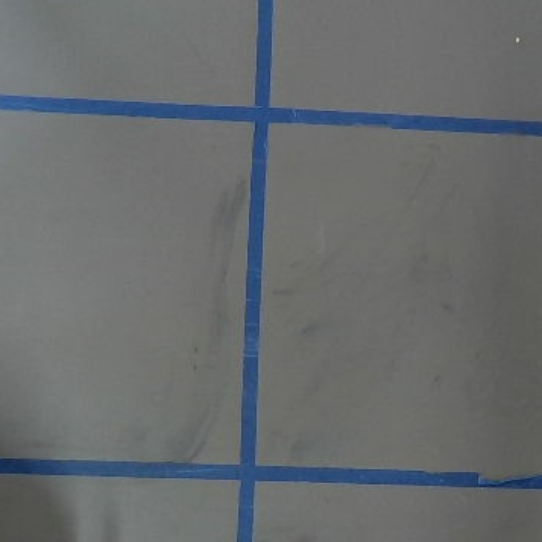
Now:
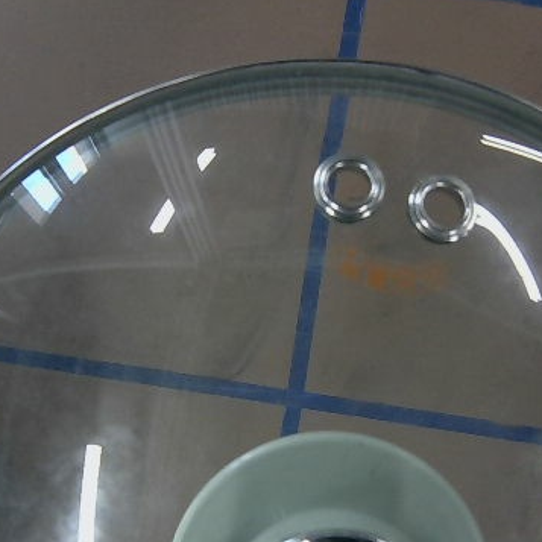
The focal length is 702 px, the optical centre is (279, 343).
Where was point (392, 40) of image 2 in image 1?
[293, 163]
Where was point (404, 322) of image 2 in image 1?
[334, 392]
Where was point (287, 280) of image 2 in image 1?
[229, 366]
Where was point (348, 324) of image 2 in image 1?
[286, 399]
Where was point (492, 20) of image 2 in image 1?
[370, 141]
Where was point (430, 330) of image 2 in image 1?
[357, 396]
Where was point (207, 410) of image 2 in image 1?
[168, 492]
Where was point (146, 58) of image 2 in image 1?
[89, 194]
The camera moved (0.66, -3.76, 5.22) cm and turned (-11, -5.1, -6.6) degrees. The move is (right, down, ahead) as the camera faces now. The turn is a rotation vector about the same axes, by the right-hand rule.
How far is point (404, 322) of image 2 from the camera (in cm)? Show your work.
In image 1: (334, 392)
Lens distortion: small
Without the rotation = (334, 392) rotated by (11, 5.1, 6.6) degrees = (400, 267)
Shift in y = 267 - 322 = -55 px
Pixels from centre = 267 - 343 = -76 px
Depth = (focal length * move down - pixels from centre * move ahead) / shift = (702 * (-3.76) - (-76) * 5.22) / (-55) = (-2639.52 - (-396.72)) / (-55) = -2242.8 / (-55) = 40.8 cm
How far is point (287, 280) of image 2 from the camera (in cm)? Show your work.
In image 1: (229, 366)
Lens distortion: small
Without the rotation = (229, 366) rotated by (11, 5.1, 6.6) degrees = (297, 228)
Shift in y = 228 - 280 = -52 px
Pixels from centre = 228 - 343 = -115 px
Depth = (focal length * move down - pixels from centre * move ahead) / shift = (702 * (-3.76) - (-115) * 5.22) / (-52) = (-2639.52 - (-600.3)) / (-52) = -2039.22 / (-52) = 39.2 cm
